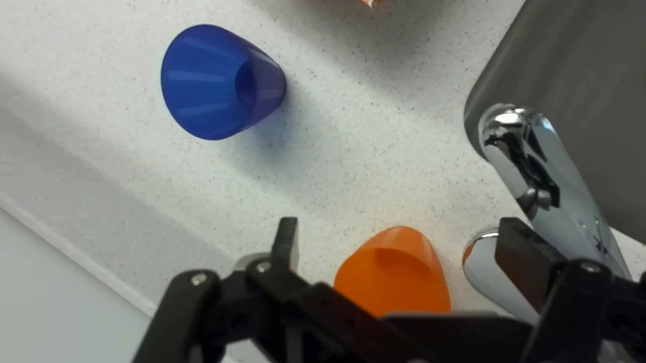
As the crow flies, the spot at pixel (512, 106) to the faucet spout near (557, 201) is 43 mm.
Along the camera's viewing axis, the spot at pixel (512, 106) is 146 mm out.
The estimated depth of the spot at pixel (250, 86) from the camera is 333 mm.
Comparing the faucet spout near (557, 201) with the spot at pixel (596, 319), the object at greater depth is the faucet spout near (557, 201).
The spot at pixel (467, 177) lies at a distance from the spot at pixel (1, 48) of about 514 mm.
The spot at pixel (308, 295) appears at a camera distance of 94 mm.
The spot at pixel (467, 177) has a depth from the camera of 291 mm.
